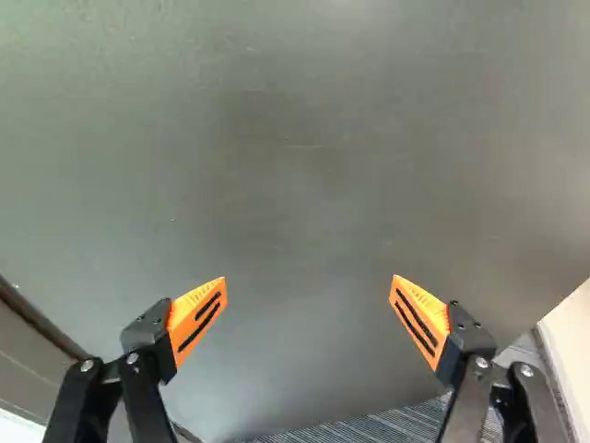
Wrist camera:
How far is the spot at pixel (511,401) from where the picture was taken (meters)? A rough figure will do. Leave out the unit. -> 0.10
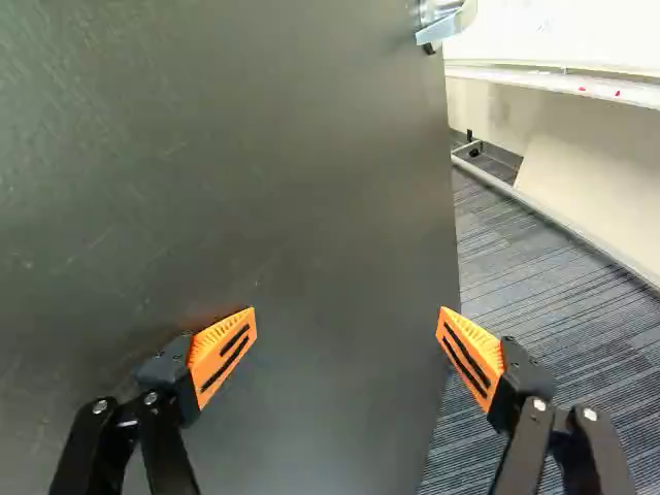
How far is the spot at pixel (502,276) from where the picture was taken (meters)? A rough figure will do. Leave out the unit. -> 1.11
